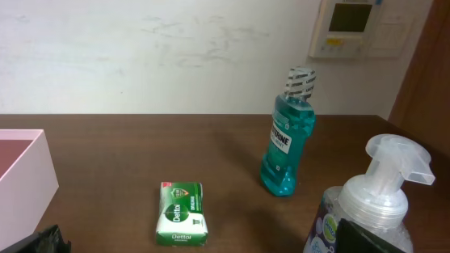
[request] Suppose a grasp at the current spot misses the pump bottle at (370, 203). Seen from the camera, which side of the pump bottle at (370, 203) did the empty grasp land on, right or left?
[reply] Left
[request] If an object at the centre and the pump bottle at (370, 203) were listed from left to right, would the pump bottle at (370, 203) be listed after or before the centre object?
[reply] After
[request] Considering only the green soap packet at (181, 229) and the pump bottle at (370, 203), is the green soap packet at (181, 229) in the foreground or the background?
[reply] The background
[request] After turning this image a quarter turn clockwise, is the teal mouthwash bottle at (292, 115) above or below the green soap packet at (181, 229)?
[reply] Below
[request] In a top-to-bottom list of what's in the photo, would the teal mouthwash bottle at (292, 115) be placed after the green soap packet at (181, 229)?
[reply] No
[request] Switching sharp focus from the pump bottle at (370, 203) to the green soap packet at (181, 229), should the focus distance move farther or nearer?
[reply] Farther
